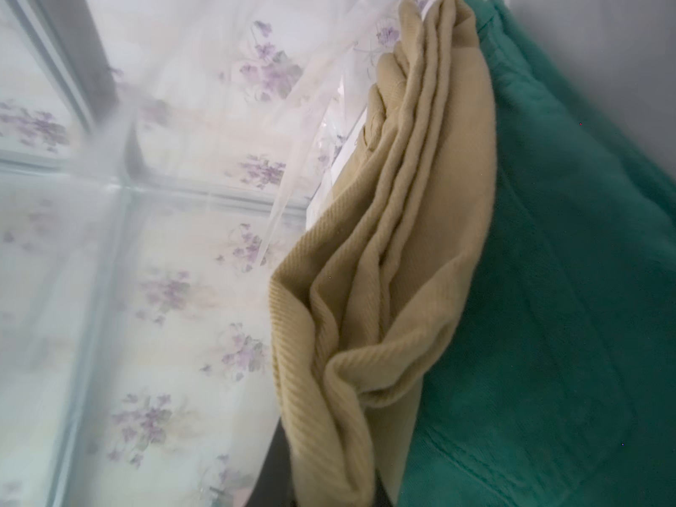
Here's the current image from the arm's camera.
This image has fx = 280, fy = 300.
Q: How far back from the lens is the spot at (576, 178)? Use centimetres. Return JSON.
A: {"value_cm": 13.1}
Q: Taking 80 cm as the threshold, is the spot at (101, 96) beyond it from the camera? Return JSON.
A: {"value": false}
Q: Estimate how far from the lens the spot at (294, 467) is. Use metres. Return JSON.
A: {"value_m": 0.062}
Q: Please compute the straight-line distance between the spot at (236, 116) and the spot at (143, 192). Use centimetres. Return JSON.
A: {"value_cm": 29.4}
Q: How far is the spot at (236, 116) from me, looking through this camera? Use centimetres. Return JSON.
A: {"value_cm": 45.4}
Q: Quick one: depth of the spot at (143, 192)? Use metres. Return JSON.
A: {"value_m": 0.577}
